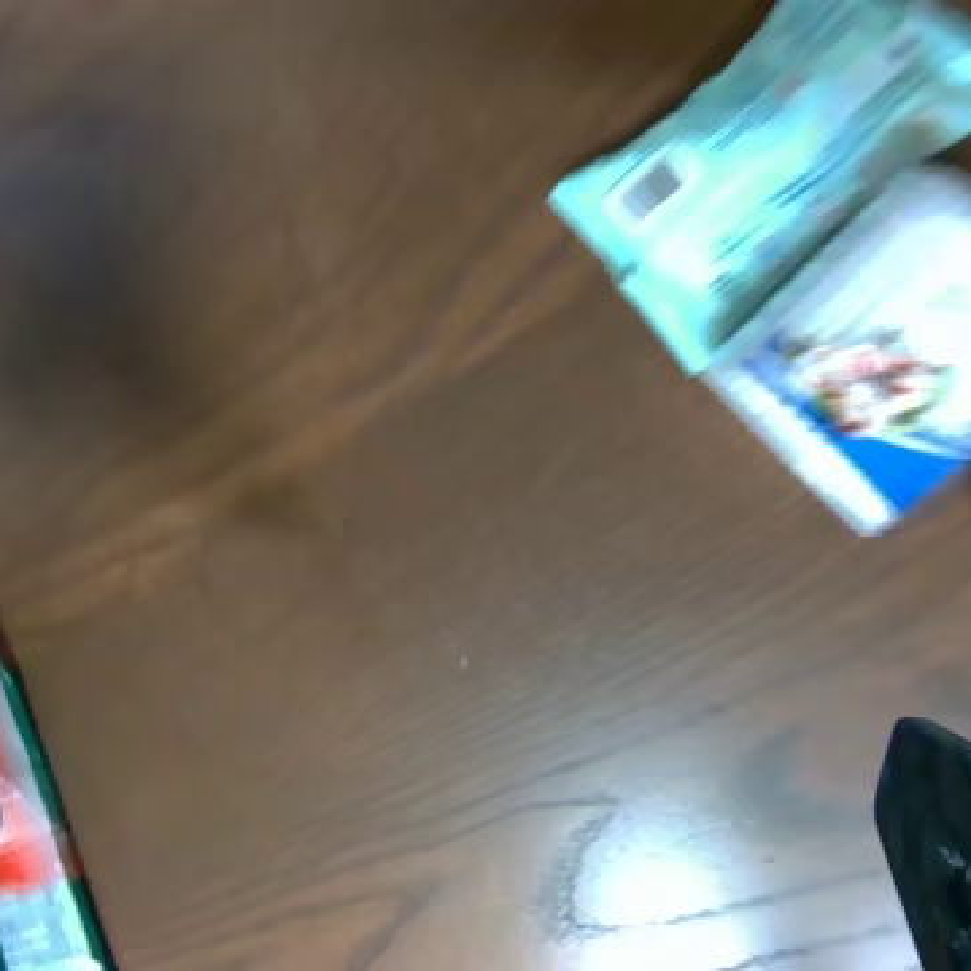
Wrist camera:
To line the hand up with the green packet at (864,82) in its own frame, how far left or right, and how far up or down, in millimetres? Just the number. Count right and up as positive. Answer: [+137, +72]
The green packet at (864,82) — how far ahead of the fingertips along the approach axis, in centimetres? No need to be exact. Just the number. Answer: 23
